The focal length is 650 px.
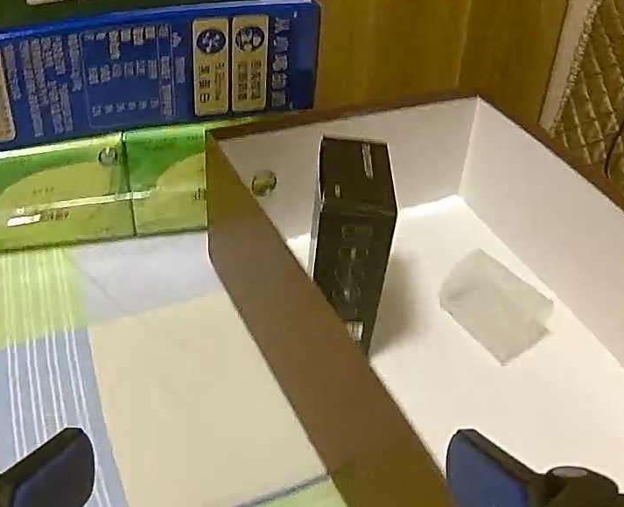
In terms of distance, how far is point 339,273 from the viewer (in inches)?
15.01

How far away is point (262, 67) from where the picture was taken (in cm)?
45.8

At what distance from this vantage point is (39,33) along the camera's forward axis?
0.39m

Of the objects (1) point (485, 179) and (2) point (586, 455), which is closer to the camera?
(2) point (586, 455)

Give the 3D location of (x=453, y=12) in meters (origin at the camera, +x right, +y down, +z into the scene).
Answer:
(0.177, -0.297, 0.755)

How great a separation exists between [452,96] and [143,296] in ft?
0.95

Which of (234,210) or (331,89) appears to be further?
(331,89)

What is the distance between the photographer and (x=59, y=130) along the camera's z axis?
43.9cm

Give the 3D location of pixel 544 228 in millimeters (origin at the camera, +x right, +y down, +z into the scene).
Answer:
(181, -20, 485)

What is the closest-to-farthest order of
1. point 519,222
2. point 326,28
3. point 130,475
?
point 130,475 < point 519,222 < point 326,28

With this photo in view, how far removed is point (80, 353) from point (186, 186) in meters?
0.15

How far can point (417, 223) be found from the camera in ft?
1.80

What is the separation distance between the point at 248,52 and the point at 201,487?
293 mm

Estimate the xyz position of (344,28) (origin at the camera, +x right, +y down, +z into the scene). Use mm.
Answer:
(37, -246, 683)

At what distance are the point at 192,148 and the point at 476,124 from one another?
23.4 centimetres

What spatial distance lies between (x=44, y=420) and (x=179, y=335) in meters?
0.11

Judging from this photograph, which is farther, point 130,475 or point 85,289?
point 85,289

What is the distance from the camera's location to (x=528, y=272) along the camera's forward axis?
20.06 inches

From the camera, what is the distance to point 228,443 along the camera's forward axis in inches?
14.81

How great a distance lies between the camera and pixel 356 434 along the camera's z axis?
0.31 metres

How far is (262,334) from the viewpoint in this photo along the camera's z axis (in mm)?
417

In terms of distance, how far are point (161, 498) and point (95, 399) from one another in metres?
0.09

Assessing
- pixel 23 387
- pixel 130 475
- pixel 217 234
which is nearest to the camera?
pixel 130 475
